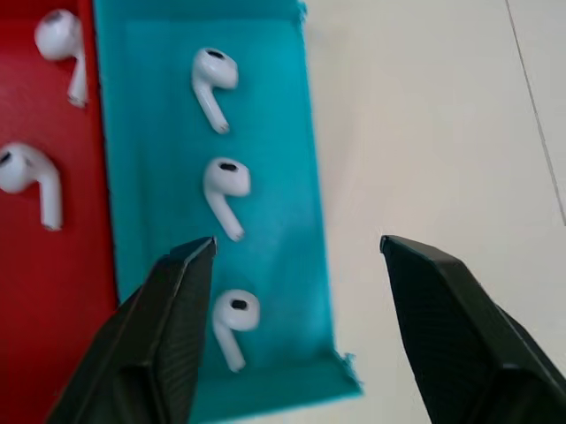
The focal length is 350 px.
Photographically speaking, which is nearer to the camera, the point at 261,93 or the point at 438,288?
the point at 438,288

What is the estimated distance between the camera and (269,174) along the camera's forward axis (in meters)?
0.170

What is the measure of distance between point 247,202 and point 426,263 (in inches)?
4.09

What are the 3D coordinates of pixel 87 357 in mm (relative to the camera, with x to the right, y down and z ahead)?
(-32, 25, 58)

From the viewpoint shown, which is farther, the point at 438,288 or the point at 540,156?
the point at 540,156

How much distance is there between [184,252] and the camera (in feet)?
0.268

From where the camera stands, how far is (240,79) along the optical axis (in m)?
0.170

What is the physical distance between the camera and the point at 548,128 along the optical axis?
0.664 ft

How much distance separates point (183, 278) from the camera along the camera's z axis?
72mm

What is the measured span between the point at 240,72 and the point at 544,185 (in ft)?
0.603

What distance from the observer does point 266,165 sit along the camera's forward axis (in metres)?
0.170

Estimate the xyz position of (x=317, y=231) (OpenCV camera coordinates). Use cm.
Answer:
(2.0, 1.1, 17.2)

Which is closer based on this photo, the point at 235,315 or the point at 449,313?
the point at 449,313

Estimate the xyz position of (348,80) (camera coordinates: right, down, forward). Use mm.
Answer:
(36, -66, 178)

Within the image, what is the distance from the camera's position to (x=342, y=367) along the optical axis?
159 mm

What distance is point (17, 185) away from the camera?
148 millimetres

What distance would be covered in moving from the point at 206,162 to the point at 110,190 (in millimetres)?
48

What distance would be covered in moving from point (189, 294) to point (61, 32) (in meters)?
0.141

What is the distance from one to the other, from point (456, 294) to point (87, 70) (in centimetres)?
14.7

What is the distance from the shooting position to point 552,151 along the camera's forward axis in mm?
202

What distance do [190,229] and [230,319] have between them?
0.045 m
